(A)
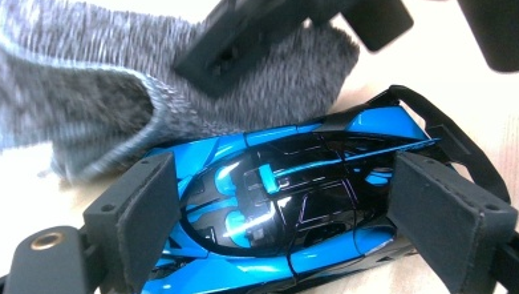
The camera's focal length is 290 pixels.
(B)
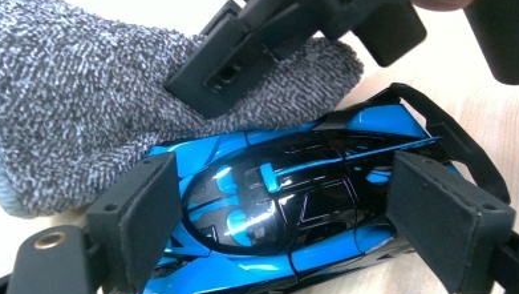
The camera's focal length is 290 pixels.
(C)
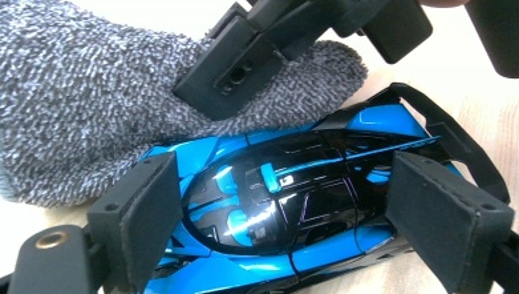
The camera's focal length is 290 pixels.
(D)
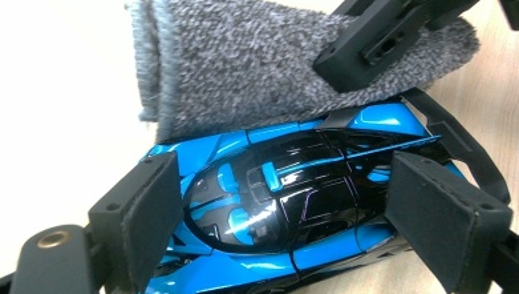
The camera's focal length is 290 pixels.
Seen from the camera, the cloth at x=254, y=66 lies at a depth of 4.3 inches.
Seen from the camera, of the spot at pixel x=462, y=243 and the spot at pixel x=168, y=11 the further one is the spot at pixel x=168, y=11.
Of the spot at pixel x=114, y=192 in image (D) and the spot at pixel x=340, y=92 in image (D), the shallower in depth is the spot at pixel x=114, y=192 in image (D).
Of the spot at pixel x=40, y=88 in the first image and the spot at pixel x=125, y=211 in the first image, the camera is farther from the spot at pixel x=40, y=88 in the first image.
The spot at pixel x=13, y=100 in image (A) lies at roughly 4.3 inches from the camera.
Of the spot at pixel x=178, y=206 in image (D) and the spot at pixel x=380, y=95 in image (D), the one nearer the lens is the spot at pixel x=178, y=206 in image (D).
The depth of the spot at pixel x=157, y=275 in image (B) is 3.2 inches.
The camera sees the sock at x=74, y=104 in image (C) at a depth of 3.9 inches.
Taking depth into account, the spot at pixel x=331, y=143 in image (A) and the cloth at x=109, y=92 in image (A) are 3.5 inches apart.
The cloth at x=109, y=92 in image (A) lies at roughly 4.3 inches from the camera.
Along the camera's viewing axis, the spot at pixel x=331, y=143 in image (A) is 4.6 inches out.
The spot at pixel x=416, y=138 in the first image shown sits 4.9 inches from the camera.
